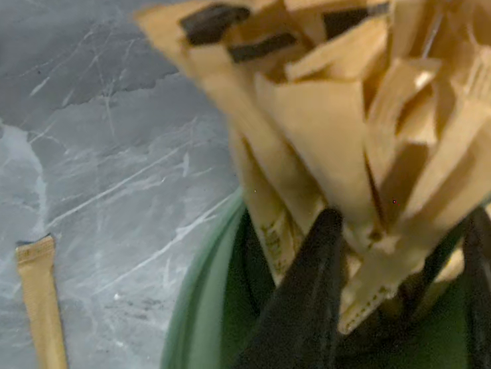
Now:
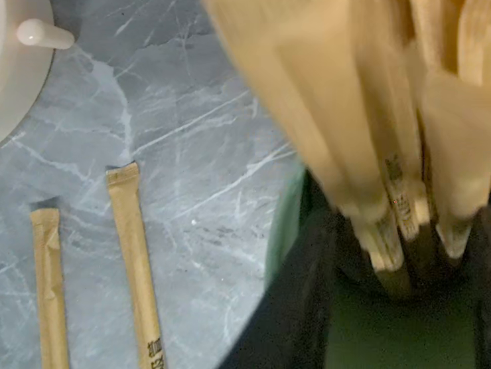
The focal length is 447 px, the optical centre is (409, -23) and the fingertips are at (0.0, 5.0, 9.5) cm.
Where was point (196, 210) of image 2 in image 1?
[119, 283]
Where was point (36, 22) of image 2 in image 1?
out of view
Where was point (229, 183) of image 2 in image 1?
[156, 250]
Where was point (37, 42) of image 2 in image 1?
out of view
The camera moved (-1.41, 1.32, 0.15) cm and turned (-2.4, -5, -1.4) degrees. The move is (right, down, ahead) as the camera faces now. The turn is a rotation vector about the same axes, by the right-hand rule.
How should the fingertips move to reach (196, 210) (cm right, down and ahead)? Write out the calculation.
Same point in image 1: (119, 283)
Lens distortion: small, but non-square pixels can throw off triangulation
Depth by eye ~ 23.3 cm
Right of the camera ~ -11.1 cm
Down from the camera ~ 11.4 cm
From the fingertips = (right, down, depth) - fingertips = (-11.1, 11.4, 23.3) - (0.0, 5.0, 9.5) = (-11.1, 6.4, 13.8) cm
Between the fingers? no
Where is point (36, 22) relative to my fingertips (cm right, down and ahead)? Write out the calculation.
Same point in image 1: out of view, so can't triangulate
Depth by eye ~ 21.5 cm
Right of the camera ~ -18.0 cm
Down from the camera ~ 2.0 cm
From the fingertips = (right, down, depth) - fingertips = (-18.0, 2.0, 21.5) - (0.0, 5.0, 9.5) = (-18.0, -3.0, 12.0) cm
Between the fingers? no
